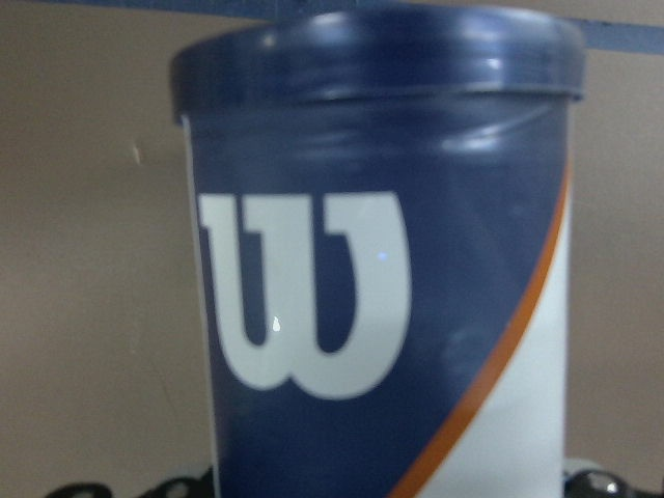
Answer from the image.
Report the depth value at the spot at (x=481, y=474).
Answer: 0.131 m
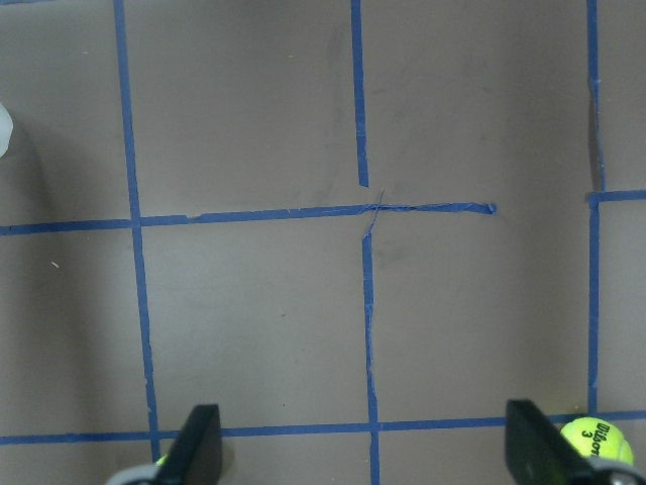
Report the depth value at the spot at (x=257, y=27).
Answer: 0.477 m
